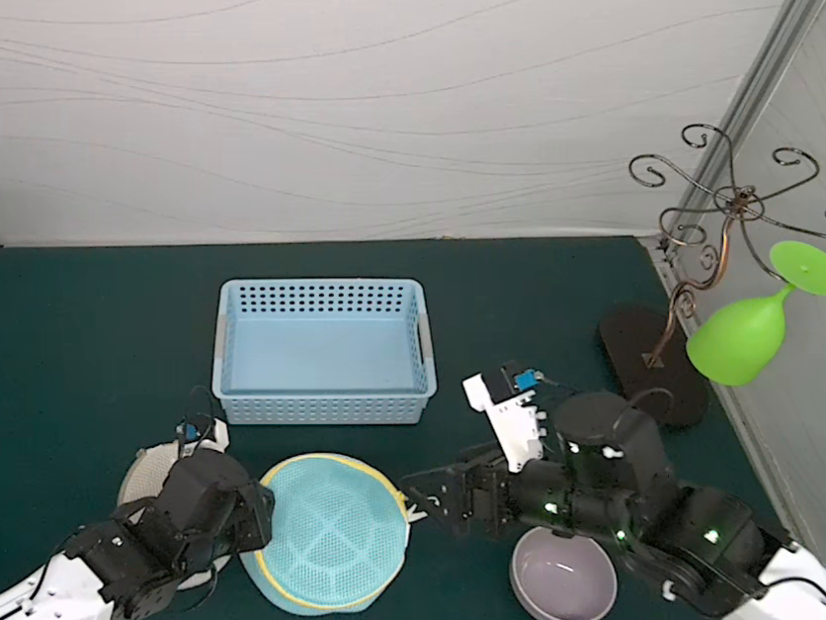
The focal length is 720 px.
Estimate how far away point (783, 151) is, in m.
0.876
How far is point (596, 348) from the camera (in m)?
1.101
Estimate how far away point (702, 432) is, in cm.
101.3
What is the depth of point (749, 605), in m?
0.479
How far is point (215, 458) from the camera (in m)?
0.670
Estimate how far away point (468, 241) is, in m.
1.278
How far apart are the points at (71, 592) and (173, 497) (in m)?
0.114
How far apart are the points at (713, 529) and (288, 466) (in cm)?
45.6
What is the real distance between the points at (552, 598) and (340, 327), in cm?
47.2
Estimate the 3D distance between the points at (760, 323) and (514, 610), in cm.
42.5
